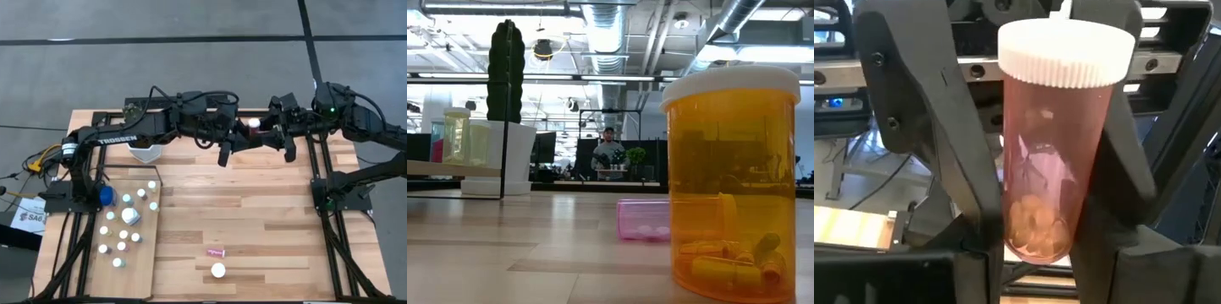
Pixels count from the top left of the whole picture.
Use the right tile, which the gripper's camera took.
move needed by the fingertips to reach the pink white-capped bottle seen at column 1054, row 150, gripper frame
2 mm to the right, 31 mm up and 35 mm back.
